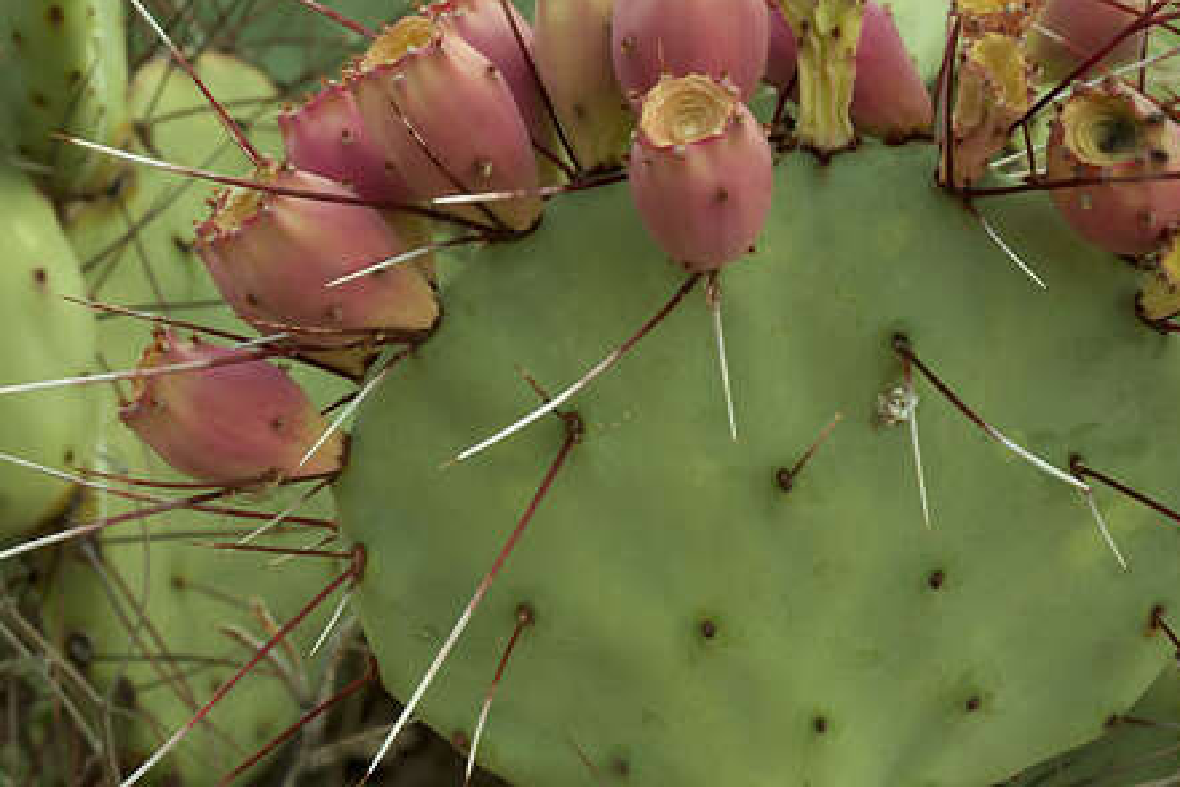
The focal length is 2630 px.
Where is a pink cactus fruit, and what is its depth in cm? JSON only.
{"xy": [309, 258], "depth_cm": 41.0}
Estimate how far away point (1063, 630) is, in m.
0.436
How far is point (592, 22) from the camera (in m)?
0.420
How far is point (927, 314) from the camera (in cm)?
42.3
